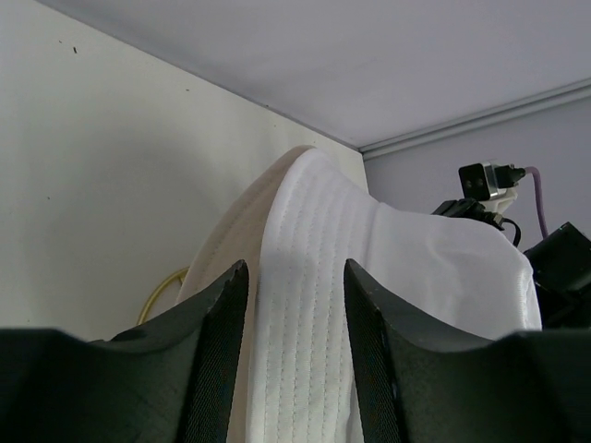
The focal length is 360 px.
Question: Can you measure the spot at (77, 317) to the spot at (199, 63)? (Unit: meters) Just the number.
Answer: 0.274

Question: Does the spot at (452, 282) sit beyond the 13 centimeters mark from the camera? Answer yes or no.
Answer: Yes

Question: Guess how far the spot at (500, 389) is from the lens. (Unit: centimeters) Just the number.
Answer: 3.9

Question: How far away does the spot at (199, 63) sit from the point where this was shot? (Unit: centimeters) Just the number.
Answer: 37.8

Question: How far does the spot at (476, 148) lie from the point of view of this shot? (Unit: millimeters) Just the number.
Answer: 774

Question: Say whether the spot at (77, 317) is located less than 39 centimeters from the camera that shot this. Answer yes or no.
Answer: Yes

